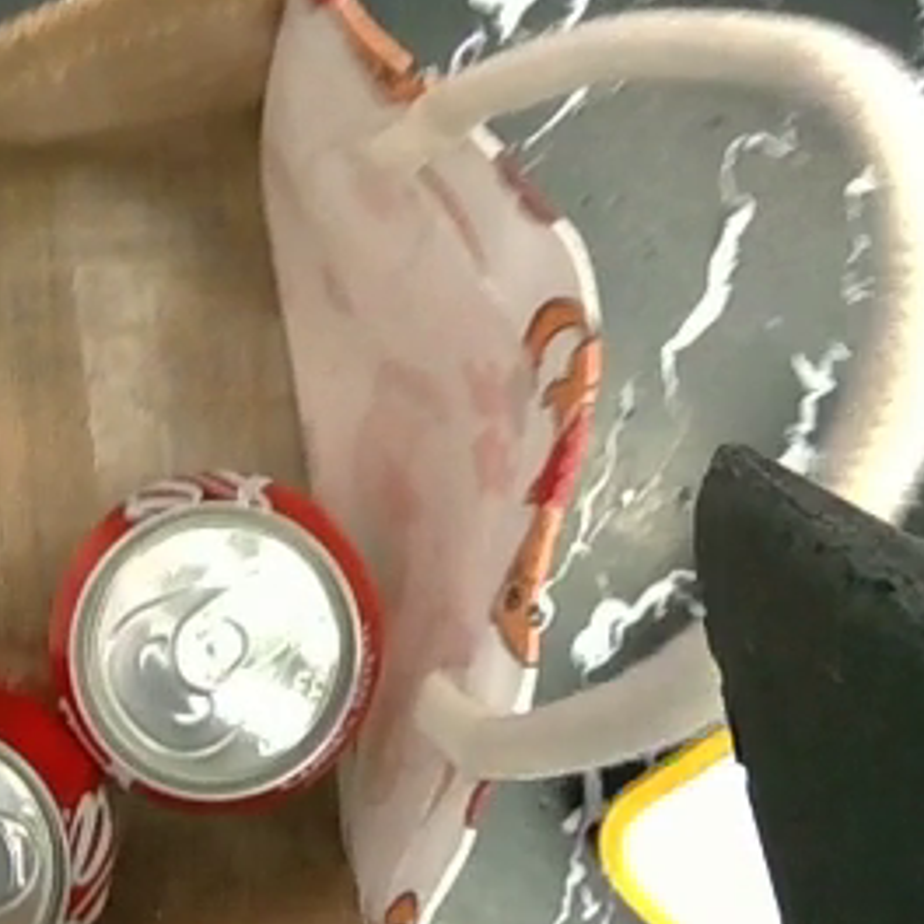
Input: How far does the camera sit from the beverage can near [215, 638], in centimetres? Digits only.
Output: 25.1
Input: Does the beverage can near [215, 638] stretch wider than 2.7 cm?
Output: Yes
